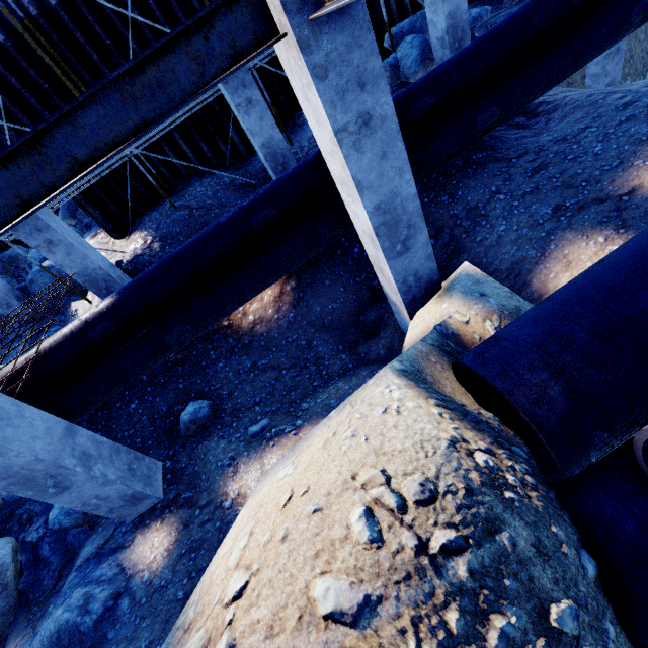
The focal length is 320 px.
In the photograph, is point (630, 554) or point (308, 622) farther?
point (630, 554)

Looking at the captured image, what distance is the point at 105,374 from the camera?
5.54 metres

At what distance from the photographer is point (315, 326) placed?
6887mm

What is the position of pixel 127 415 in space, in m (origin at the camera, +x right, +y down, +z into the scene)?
(-4.16, 1.93, 6.84)

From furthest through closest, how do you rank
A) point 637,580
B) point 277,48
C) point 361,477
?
1. point 277,48
2. point 637,580
3. point 361,477

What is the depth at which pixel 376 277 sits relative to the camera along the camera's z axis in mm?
6652

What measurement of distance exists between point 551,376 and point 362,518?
1435 mm

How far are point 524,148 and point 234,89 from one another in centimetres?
569

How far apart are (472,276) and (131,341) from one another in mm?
5523

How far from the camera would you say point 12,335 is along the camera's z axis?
13242 mm

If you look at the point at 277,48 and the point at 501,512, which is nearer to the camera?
the point at 501,512

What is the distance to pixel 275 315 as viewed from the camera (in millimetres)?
7305

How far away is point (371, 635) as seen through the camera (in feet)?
3.01

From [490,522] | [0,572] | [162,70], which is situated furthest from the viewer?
[0,572]

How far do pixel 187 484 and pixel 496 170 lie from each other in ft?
25.6

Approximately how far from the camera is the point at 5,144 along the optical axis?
14430mm

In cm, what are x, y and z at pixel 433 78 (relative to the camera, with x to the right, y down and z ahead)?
(181, -405, 534)

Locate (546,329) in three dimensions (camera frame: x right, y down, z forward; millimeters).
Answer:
(1408, 35, 2053)

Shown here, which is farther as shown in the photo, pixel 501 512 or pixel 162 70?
pixel 162 70

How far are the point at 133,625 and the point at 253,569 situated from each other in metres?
4.46

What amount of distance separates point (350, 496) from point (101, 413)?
7686 millimetres

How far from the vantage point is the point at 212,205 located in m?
9.66

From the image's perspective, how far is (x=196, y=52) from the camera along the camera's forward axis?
7.97 ft
